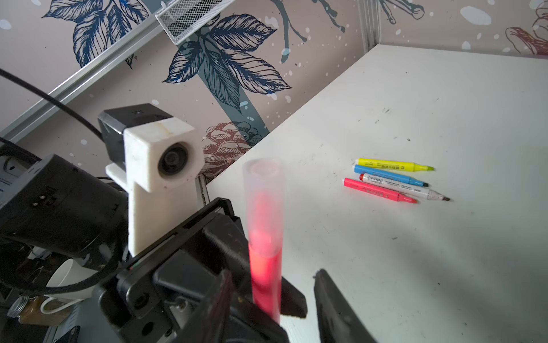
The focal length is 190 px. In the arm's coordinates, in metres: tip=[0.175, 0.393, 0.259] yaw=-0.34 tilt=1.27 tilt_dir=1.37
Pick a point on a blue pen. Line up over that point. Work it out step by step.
Blue pen: at (388, 175)
Spot straight below the gripper: (271, 278)
Offset right in the image ≈ 0.128 m
Offset up in the image ≈ 0.202 m
Image right, in the arm's axes = (cos(yaw), sin(yaw)) = (cos(-0.34), sin(-0.34)) = (0.943, -0.333)
Image up, in the arm's axes = (-sin(yaw), cos(yaw)) = (0.333, 0.943)
Move = offset right × image right + offset up × image up = 0.128 × (0.943, -0.333) + 0.202 × (0.333, 0.943) = (0.188, 0.148) m
Goal = tip + move = (0.175, 0.393) + (0.188, 0.148) = (0.363, 0.541) m
Length of the move = √(0.188² + 0.148²) = 0.239 m
Lined up before moving (within 0.02 m)? 0.239 ≥ 0.02, so no
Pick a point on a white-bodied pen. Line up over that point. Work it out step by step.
White-bodied pen: at (400, 187)
Spot straight below the gripper: (271, 278)
Offset right in the image ≈ 0.134 m
Offset up in the image ≈ 0.172 m
Image right, in the arm's axes = (cos(yaw), sin(yaw)) = (cos(-0.34), sin(-0.34)) = (0.943, -0.333)
Image up, in the arm's axes = (-sin(yaw), cos(yaw)) = (0.333, 0.943)
Move = offset right × image right + offset up × image up = 0.134 × (0.943, -0.333) + 0.172 × (0.333, 0.943) = (0.184, 0.118) m
Goal = tip + move = (0.175, 0.393) + (0.184, 0.118) = (0.359, 0.511) m
Length of the move = √(0.184² + 0.118²) = 0.219 m
Lined up before moving (within 0.02 m)? 0.219 ≥ 0.02, so no
